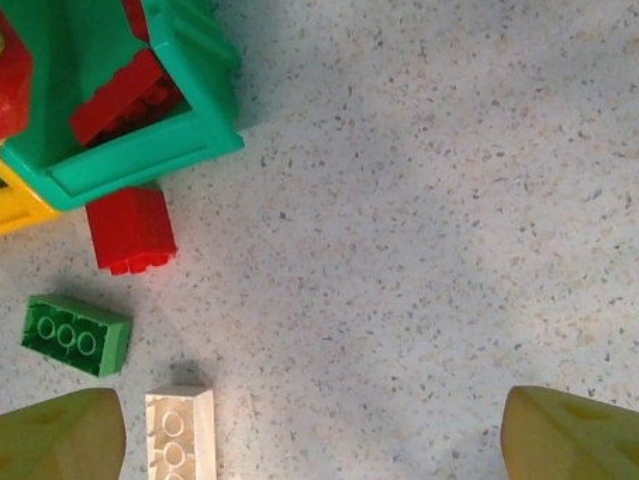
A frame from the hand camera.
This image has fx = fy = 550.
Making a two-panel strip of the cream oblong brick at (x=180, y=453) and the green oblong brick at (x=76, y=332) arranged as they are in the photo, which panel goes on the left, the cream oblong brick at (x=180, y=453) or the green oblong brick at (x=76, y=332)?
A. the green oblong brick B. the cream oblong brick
A
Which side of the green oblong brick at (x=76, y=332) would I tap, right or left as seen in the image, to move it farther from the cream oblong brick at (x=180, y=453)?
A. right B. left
A
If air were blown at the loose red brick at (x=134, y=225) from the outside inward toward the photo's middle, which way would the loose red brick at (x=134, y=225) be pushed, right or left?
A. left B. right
B
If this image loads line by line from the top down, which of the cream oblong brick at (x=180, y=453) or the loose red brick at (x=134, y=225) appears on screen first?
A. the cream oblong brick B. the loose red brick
B
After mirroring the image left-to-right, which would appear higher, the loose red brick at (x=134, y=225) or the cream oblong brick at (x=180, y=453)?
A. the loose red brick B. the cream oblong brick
A
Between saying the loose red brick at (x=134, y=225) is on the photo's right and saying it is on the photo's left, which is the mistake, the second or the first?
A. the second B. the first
B
